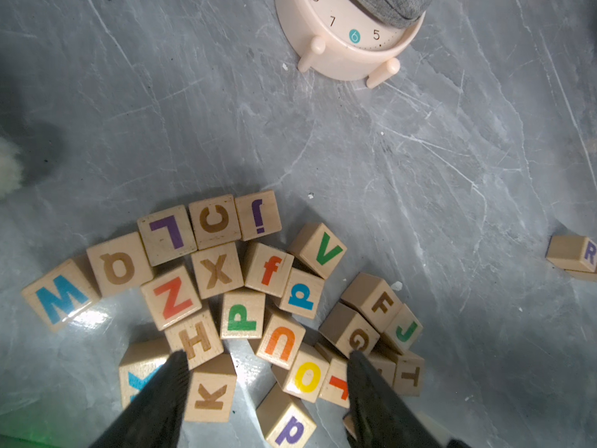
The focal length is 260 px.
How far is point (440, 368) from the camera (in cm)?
26.3
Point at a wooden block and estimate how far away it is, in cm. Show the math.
Location: (62, 295)
Endpoints: (51, 271), (78, 313)
Size in pixels = √((78 - 51)² + (313 - 271)²) = 50 px
Real size ≈ 2.7 cm
Distance from the camera = focal length × real size / size in pixels = 260 × 2.7 / 50 = 14.0 cm
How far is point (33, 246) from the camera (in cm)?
16.7
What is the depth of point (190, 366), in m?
0.16
